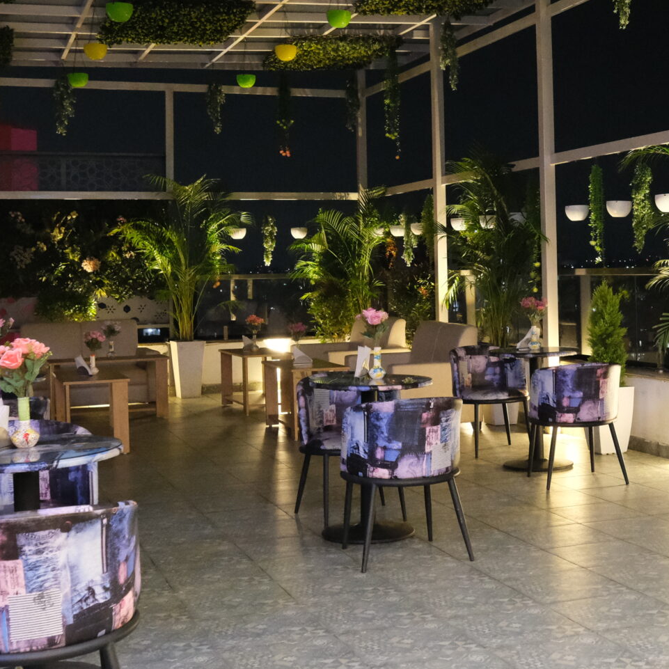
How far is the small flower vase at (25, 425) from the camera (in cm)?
352.8
